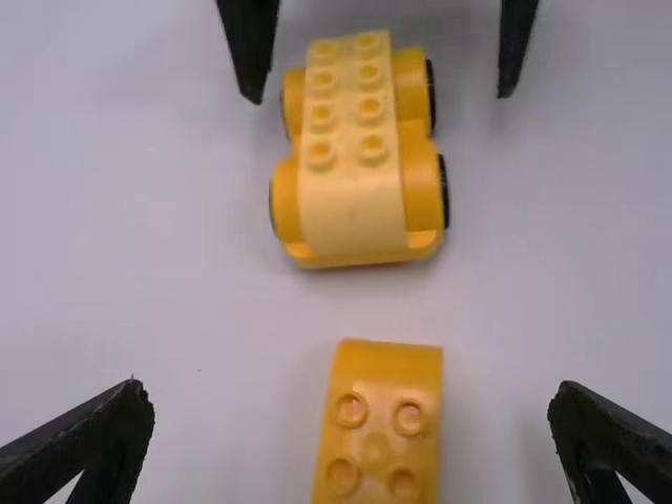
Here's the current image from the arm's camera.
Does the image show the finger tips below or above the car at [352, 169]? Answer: Below
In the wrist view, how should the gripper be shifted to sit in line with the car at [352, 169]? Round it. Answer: 0 cm right, 4 cm up
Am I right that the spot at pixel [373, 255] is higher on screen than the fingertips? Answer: Yes
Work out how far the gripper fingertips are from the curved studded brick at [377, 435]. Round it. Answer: Roughly 2 cm
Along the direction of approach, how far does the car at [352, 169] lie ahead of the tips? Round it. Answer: Roughly 5 cm
